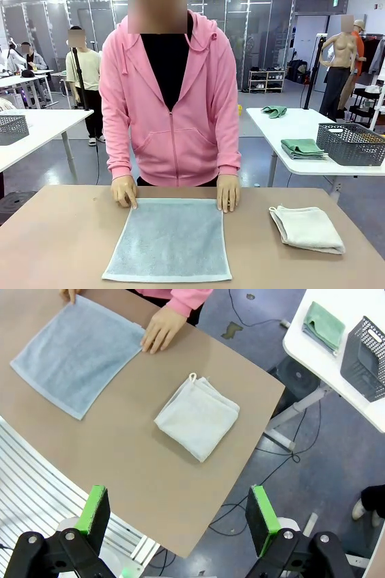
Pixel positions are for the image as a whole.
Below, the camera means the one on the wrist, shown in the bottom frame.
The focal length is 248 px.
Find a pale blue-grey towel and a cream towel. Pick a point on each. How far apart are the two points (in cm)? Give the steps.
Pale blue-grey towel: pixel (77, 353), depth ≈ 70.4 cm
Cream towel: pixel (198, 416), depth ≈ 65.2 cm
Offset across the image ≈ 41.7 cm
Depth offset = 70.4 − 65.2 = 5.2 cm
Distance = √(offset across the image² + depth offset²) = √(41.7² + 5.2²) = 42.0 cm
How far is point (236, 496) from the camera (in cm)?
150.4
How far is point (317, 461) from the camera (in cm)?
161.9
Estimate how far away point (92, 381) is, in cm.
68.1
